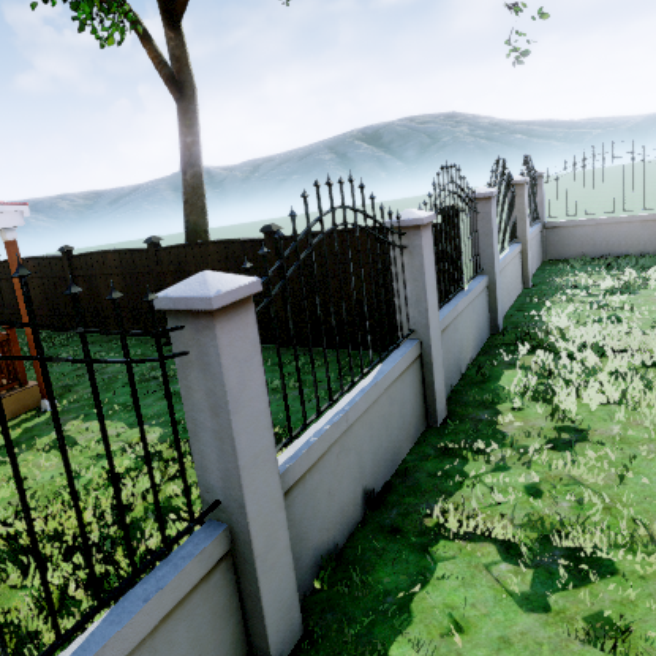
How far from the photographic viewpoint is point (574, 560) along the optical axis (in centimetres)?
388

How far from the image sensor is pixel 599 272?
469 inches

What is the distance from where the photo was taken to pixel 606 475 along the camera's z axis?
4.81 meters

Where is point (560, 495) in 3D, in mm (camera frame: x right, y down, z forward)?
(1885, 1367, 4580)

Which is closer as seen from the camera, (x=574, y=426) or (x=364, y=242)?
(x=574, y=426)

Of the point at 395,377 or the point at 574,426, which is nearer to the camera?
the point at 395,377

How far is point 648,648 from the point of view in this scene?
3211mm

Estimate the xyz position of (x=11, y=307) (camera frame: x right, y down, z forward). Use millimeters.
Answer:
(-9175, -585, 13642)

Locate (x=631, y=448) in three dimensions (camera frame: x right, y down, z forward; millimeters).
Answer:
(2769, 1089, 5179)

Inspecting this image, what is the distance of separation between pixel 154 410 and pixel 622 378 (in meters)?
6.06

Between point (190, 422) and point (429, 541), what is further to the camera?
point (429, 541)

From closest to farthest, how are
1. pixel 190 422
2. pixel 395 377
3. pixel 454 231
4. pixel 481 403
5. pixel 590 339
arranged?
1. pixel 190 422
2. pixel 395 377
3. pixel 481 403
4. pixel 454 231
5. pixel 590 339

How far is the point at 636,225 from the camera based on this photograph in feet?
43.3

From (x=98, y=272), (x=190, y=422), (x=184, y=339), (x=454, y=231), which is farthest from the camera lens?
(x=98, y=272)

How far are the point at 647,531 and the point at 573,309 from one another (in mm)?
6285

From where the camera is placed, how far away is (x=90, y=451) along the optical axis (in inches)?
239

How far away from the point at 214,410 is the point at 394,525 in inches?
90.4

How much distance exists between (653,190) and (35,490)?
36.2m

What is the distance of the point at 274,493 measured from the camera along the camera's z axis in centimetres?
307

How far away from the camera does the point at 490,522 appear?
14.2 feet

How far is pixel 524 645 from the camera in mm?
3261

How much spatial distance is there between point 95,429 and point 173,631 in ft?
15.7

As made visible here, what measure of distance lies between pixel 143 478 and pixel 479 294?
5505mm
